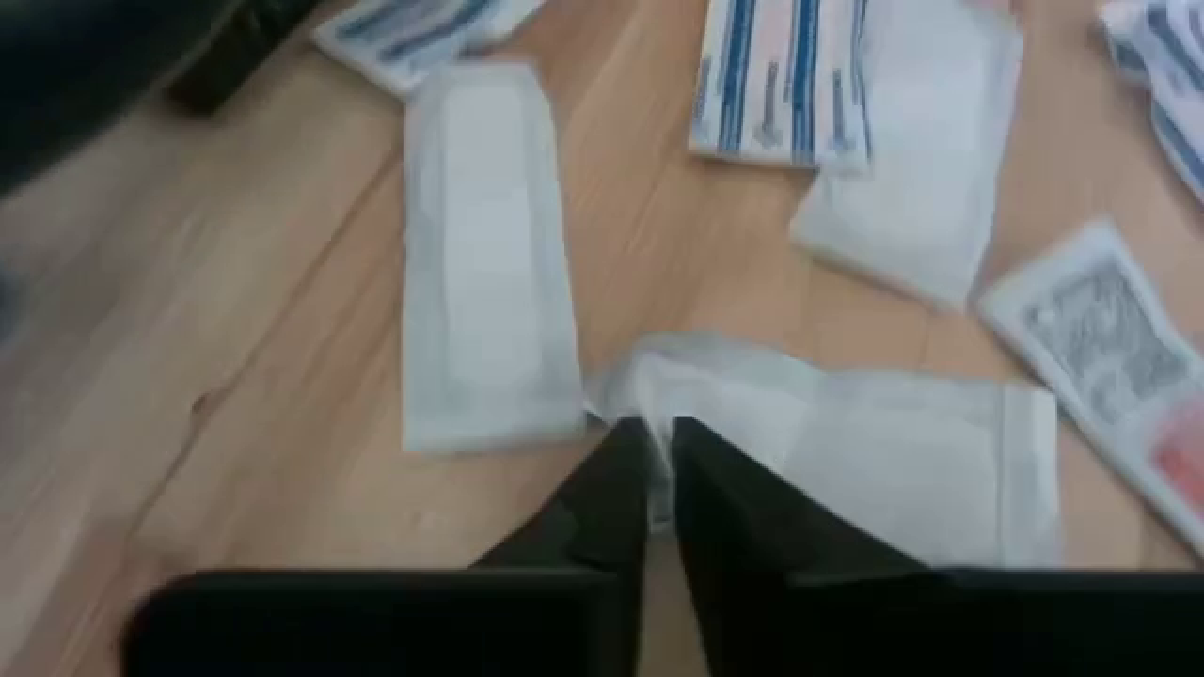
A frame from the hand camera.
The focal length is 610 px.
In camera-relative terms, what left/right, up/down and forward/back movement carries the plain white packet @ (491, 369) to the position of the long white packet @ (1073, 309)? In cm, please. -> right 11.5 centimeters, up 1.2 centimeters and forward 0.4 centimeters
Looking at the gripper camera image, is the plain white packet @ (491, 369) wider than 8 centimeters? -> no
